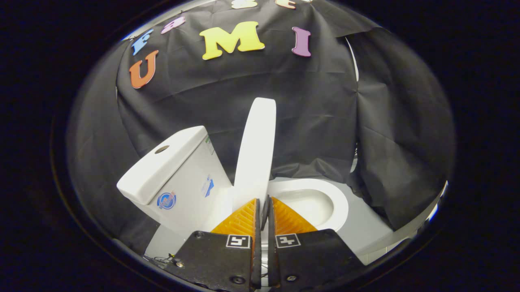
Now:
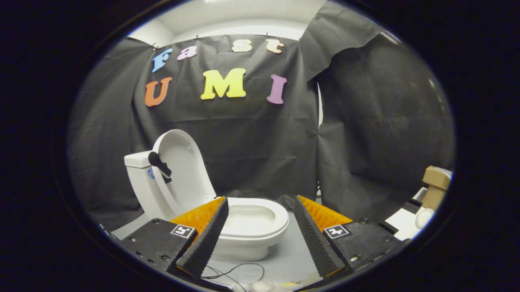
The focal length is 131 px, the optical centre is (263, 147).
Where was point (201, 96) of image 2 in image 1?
[203, 57]
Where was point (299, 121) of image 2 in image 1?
[333, 76]
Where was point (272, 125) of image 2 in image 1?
[301, 80]
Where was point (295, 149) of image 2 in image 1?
[329, 107]
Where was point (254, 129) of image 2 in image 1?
[280, 85]
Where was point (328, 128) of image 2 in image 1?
[369, 88]
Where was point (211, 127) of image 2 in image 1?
[225, 89]
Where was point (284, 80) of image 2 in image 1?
[308, 33]
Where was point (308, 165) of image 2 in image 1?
[344, 126]
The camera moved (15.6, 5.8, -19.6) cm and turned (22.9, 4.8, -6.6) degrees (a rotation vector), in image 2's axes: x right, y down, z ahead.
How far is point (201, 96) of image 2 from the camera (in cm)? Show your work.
Match in image 1: (203, 57)
Lens distortion: too large to triangulate
Estimated depth ≈ 92.9 cm
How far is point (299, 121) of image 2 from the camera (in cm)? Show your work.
Match in image 1: (333, 76)
Lens distortion: too large to triangulate
Estimated depth ≈ 108.1 cm
